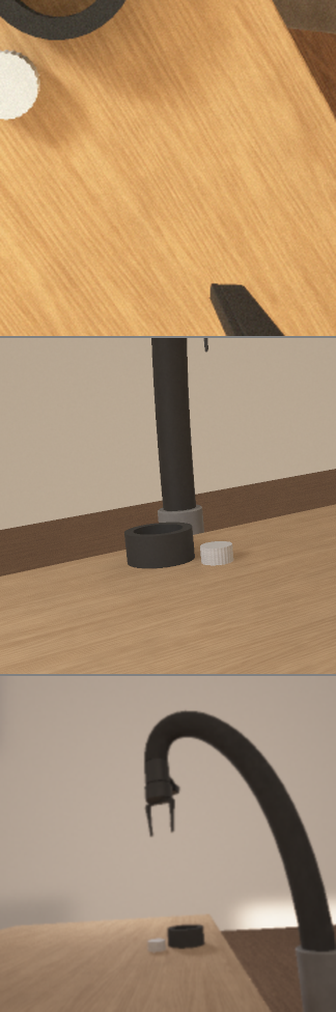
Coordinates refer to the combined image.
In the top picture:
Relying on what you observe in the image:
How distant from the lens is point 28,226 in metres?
0.451

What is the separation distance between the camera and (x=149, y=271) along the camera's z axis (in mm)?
478

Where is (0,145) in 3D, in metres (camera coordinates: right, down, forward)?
(-0.127, -0.017, 0.430)

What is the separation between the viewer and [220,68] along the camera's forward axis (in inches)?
17.34

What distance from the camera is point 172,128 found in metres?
0.447

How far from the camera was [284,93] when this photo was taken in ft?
1.488

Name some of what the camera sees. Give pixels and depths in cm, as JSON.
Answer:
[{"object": "cap", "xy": [6, 85], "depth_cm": 39.4}]

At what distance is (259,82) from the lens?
17.64 inches

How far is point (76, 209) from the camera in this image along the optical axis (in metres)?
0.453

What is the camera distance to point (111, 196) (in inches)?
17.91
